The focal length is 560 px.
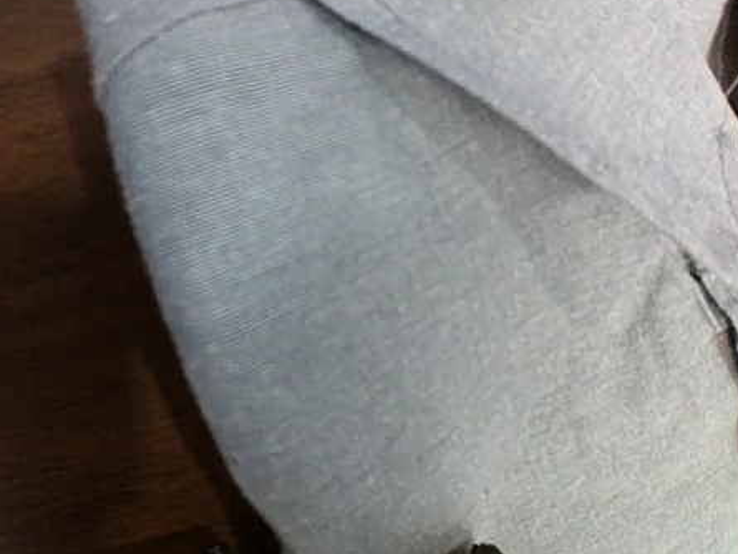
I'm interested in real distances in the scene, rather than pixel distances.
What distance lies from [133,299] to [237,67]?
0.145 feet

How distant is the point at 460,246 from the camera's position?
107 millimetres

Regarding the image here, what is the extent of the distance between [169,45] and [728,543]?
0.683 ft

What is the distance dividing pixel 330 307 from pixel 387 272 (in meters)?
0.012

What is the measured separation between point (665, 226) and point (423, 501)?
0.303 ft

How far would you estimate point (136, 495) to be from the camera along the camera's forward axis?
0.091 m

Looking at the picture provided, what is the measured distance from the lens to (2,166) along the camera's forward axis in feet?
0.271

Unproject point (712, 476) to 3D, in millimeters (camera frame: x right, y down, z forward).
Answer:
(105, 60, 140)

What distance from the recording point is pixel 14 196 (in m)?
0.084

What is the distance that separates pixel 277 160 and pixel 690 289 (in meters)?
0.117

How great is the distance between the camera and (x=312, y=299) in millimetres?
94

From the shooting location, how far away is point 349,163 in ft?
0.318

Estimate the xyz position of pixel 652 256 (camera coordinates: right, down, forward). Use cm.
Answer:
(7.3, -0.5, 13.1)

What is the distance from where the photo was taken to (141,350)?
9.2cm

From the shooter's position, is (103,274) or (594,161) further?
(594,161)

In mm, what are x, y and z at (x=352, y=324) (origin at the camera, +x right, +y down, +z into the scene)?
(-3, 8, 96)

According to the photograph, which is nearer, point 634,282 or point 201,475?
point 201,475

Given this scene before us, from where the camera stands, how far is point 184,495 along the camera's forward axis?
0.310 ft

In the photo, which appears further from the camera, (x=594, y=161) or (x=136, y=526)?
(x=594, y=161)

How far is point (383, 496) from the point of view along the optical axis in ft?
0.318

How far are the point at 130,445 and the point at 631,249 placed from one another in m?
0.120
